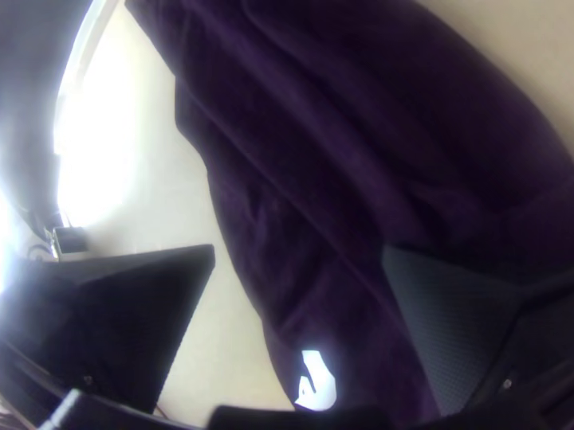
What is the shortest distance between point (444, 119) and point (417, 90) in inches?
0.64

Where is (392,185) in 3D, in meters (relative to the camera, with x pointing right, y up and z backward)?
(0.039, 0.010, -0.095)

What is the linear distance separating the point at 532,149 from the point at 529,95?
1.80 inches

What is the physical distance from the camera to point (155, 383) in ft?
0.229

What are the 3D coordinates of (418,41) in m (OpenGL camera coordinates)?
(0.055, 0.072, -0.088)

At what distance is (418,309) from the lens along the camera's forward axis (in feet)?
0.253

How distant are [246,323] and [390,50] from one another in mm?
190

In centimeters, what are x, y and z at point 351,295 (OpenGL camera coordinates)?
(2.8, -3.7, -11.8)

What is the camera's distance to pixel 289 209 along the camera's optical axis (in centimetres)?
12.7

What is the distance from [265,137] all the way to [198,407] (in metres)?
0.303

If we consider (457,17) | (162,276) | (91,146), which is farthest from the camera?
(91,146)

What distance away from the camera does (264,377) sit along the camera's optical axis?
186mm

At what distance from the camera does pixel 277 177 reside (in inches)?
4.94

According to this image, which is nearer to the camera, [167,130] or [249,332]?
[249,332]

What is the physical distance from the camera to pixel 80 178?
38.4 cm

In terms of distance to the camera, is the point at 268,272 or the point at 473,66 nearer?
the point at 473,66

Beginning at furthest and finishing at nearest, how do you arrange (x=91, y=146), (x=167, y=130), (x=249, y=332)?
(x=91, y=146)
(x=167, y=130)
(x=249, y=332)

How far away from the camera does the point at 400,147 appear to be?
0.306ft

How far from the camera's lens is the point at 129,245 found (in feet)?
0.906

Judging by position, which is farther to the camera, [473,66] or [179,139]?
[179,139]

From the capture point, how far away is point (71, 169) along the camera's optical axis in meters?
0.425

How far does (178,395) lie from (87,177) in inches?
13.79

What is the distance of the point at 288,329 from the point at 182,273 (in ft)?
0.236
